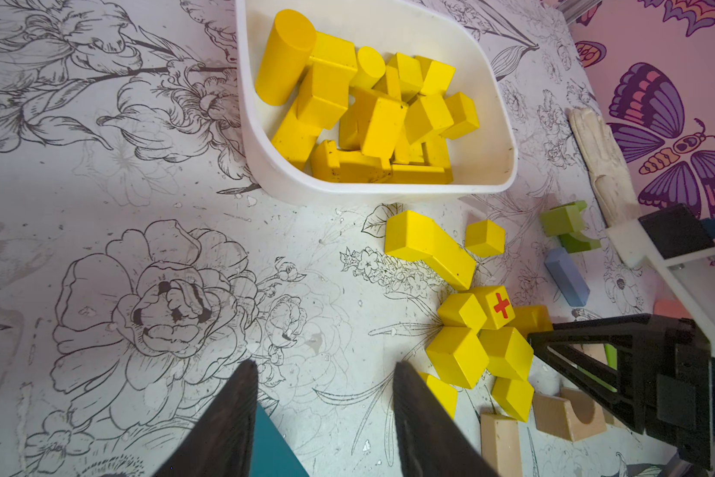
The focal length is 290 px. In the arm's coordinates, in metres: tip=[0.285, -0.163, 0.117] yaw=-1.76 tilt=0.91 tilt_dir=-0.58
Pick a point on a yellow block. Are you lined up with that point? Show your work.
Yellow block: pixel (461, 105)
Spot straight below the gripper: (253, 353)
Gap right in the image ≈ 0.166 m
Gap up in the image ≈ 0.199 m
Image right, in the arm's axes = (cos(yaw), sin(yaw)) = (cos(-1.76), sin(-1.76)) = (-0.188, -0.982)
Image up, in the arm's axes = (-sin(yaw), cos(yaw)) = (0.982, -0.188)
Move = gap right * image right + gap up * image up = 0.166 * (-0.188, -0.982) + 0.199 * (0.982, -0.188) = (0.164, -0.200) m
Target = tip + move = (0.285, -0.163) + (0.164, -0.200) = (0.449, -0.363) m
Length of the move = sqrt(0.164^2 + (-0.200)^2) = 0.259 m
Lined up (within 0.02 m)? 0.259 >= 0.02, so no
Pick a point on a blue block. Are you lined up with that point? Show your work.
Blue block: pixel (559, 262)
Spot straight below the gripper: (253, 353)
Gap right in the image ≈ 0.341 m
Gap up in the image ≈ 0.080 m
Image right, in the arm's axes = (cos(yaw), sin(yaw)) = (cos(-1.76), sin(-1.76)) = (-0.188, -0.982)
Image up, in the arm's axes = (-sin(yaw), cos(yaw)) = (0.982, -0.188)
Move = gap right * image right + gap up * image up = 0.341 * (-0.188, -0.982) + 0.080 * (0.982, -0.188) = (0.014, -0.350) m
Target = tip + move = (0.285, -0.163) + (0.014, -0.350) = (0.299, -0.513) m
Length of the move = sqrt(0.014^2 + (-0.350)^2) = 0.350 m
Lined up (within 0.02 m)? 0.350 >= 0.02, so no
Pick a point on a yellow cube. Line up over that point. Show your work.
Yellow cube: pixel (458, 357)
Spot straight below the gripper: (253, 353)
Gap right in the image ≈ 0.148 m
Gap up in the image ≈ -0.006 m
Image right, in the arm's axes = (cos(yaw), sin(yaw)) = (cos(-1.76), sin(-1.76)) = (-0.188, -0.982)
Image up, in the arm's axes = (-sin(yaw), cos(yaw)) = (0.982, -0.188)
Move = gap right * image right + gap up * image up = 0.148 * (-0.188, -0.982) + (-0.006) * (0.982, -0.188) = (-0.034, -0.144) m
Target = tip + move = (0.285, -0.163) + (-0.034, -0.144) = (0.251, -0.307) m
Length of the move = sqrt((-0.034)^2 + (-0.144)^2) = 0.148 m
Already lined up (within 0.02 m)? 0.148 >= 0.02, so no
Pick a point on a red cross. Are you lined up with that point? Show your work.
Red cross: pixel (504, 303)
Spot straight below the gripper: (253, 353)
Gap right in the image ≈ 0.212 m
Gap up in the image ≈ 0.032 m
Image right, in the arm's axes = (cos(yaw), sin(yaw)) = (cos(-1.76), sin(-1.76)) = (-0.188, -0.982)
Image up, in the arm's axes = (-sin(yaw), cos(yaw)) = (0.982, -0.188)
Move = gap right * image right + gap up * image up = 0.212 * (-0.188, -0.982) + 0.032 * (0.982, -0.188) = (-0.008, -0.214) m
Target = tip + move = (0.285, -0.163) + (-0.008, -0.214) = (0.277, -0.377) m
Length of the move = sqrt((-0.008)^2 + (-0.214)^2) = 0.214 m
Lined up (within 0.02 m)? 0.214 >= 0.02, so no
